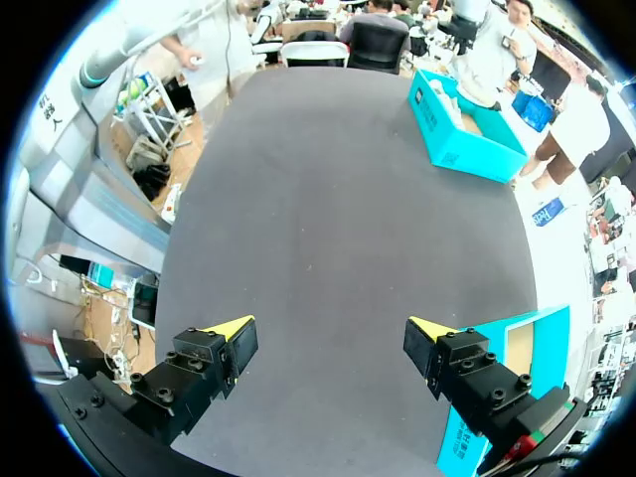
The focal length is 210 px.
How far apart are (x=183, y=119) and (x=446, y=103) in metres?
2.574

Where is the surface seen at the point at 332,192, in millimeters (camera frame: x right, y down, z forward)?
(1, -111, 437)

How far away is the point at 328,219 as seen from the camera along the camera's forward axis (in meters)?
0.415

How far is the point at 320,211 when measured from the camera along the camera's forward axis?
1.380 ft

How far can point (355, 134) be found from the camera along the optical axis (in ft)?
1.660

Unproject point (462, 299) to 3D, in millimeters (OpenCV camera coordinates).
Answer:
(274, 116, 366)

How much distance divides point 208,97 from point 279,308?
1.053m

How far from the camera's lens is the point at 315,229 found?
0.407 m

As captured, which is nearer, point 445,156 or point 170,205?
point 445,156

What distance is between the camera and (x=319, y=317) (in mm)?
351

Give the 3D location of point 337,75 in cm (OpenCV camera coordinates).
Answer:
(2.2, -69.1, 64.7)

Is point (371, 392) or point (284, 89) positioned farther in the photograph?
point (284, 89)

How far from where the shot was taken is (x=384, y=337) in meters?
0.342

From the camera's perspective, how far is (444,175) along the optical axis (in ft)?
1.556

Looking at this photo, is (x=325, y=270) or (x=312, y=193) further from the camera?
(x=312, y=193)

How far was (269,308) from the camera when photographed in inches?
13.87

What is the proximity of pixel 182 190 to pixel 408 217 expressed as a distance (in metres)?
1.675

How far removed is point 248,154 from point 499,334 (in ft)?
2.470

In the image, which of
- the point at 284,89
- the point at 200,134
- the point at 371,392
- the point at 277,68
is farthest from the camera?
the point at 200,134

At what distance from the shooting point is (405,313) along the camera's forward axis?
14.06 inches

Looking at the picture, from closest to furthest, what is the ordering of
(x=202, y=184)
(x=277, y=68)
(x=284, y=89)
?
1. (x=202, y=184)
2. (x=284, y=89)
3. (x=277, y=68)

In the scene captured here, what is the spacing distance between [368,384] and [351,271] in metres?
0.214

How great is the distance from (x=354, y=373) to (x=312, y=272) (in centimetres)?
20.0
